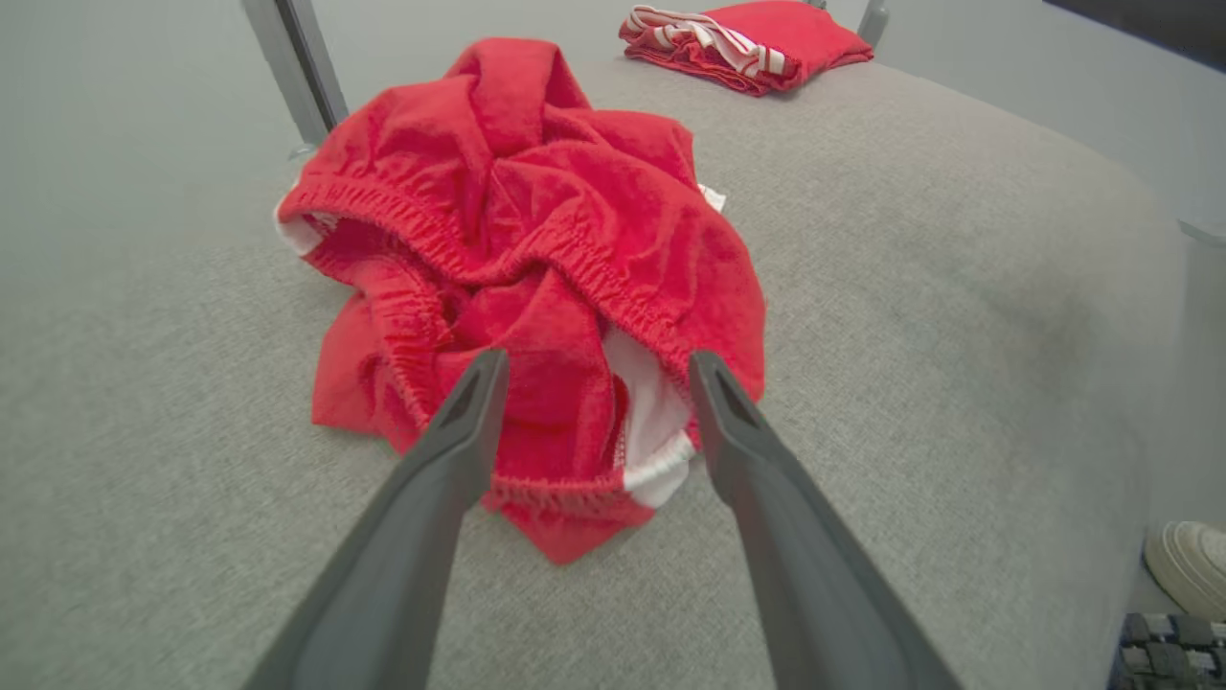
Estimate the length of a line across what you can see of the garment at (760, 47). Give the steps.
Actual size ≈ 23.5 cm
Opposite edges: (625, 52), (866, 44)
Apparent size = sqrt((866 - 625)^2 + (52 - 44)^2) = 241 px
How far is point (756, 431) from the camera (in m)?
0.080
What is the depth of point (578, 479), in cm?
12.9
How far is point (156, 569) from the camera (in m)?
0.139
